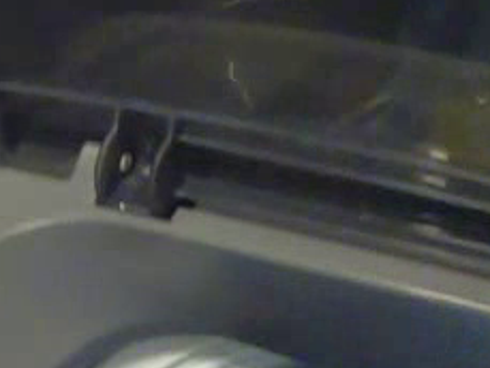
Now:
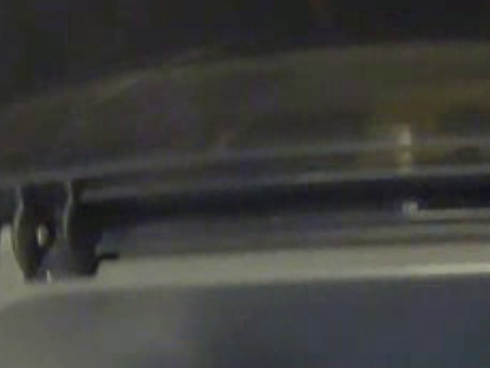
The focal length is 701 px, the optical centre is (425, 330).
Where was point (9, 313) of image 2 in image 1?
[69, 229]
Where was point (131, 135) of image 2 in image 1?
[246, 90]
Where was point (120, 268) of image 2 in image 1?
[194, 218]
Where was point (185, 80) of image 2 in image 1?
[320, 53]
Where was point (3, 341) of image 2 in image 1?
[49, 252]
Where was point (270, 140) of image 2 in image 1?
[381, 133]
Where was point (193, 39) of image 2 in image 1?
[344, 17]
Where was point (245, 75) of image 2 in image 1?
[381, 66]
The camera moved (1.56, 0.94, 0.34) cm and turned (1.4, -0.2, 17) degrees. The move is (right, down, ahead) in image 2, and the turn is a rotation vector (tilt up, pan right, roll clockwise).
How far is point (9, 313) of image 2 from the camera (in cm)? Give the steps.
Match in image 1: (69, 229)
Lens distortion: too large to triangulate
Depth by eye ≈ 19.9 cm
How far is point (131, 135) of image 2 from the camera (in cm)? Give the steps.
Match in image 1: (246, 90)
Lens distortion: too large to triangulate
Depth by eye ≈ 19.6 cm
